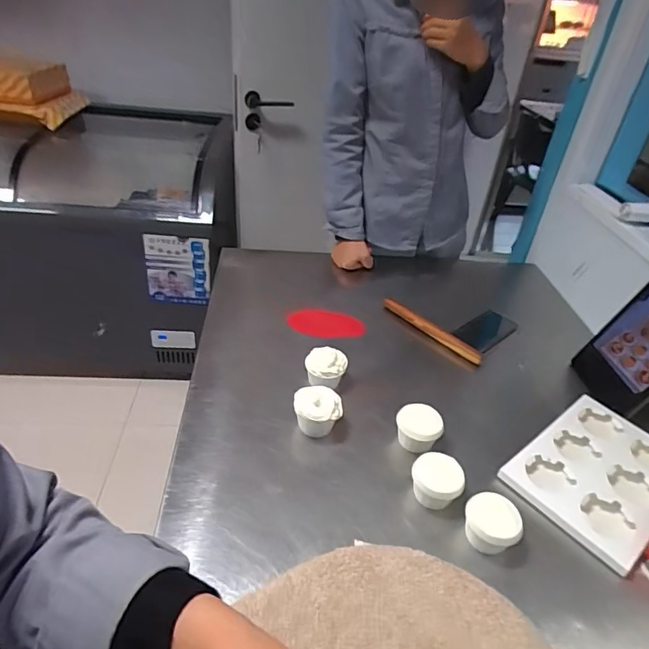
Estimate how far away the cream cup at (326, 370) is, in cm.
80.0
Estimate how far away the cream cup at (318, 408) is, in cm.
71.8
